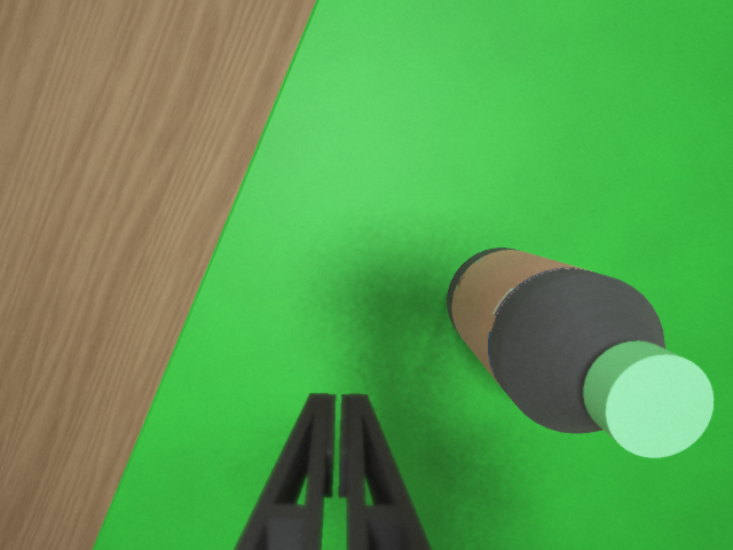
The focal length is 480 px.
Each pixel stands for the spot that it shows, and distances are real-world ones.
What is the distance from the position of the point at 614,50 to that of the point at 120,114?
37.50 inches

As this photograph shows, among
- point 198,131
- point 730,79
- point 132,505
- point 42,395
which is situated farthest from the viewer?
point 42,395

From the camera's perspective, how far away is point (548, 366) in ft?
0.520

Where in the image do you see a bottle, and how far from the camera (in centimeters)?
(578, 351), 15.1 centimeters

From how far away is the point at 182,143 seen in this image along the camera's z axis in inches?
37.84

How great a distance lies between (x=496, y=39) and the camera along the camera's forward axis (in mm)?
256

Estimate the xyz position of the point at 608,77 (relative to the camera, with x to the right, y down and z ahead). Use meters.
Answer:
(0.131, -0.107, 0.260)

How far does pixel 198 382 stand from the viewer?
27.9cm

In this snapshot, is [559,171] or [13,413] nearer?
[559,171]

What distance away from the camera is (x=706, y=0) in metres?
0.256

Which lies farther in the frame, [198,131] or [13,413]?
[13,413]

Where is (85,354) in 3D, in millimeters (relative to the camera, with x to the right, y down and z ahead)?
(-604, 171, 1020)

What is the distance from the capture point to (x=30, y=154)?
3.135 feet

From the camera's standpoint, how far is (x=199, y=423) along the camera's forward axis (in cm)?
28.3

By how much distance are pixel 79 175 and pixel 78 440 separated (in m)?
0.575

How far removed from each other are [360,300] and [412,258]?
39mm

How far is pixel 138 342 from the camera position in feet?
3.344

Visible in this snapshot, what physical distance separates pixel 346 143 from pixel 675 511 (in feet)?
0.993
